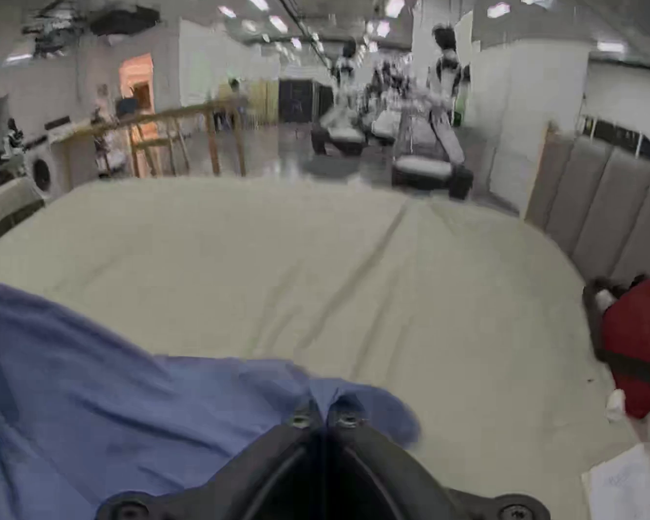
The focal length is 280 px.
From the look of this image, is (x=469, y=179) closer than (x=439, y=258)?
No

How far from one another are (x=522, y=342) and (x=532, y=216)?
676 mm

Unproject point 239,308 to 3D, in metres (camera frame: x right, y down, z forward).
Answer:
(-0.121, 0.068, 0.375)

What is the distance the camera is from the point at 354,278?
45.4cm

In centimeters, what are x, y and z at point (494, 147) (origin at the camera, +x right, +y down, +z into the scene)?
(183.8, -126.5, 251.8)

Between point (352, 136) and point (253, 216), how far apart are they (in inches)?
123.50

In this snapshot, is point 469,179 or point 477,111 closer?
point 469,179

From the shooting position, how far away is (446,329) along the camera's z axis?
360 mm

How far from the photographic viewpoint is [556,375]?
280 millimetres

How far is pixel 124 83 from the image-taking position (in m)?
5.07

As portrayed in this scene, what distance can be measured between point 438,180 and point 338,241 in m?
1.85

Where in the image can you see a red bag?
[644,349]

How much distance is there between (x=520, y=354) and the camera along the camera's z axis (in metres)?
0.32

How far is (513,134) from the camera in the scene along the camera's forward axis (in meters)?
2.20

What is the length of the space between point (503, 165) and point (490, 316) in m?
2.81

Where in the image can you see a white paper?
[621, 518]

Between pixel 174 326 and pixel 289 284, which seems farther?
pixel 289 284

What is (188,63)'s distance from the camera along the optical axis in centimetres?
519.9

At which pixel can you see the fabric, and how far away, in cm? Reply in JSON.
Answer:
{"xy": [101, 407], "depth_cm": 17.7}

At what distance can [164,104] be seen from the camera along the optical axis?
5.44 meters
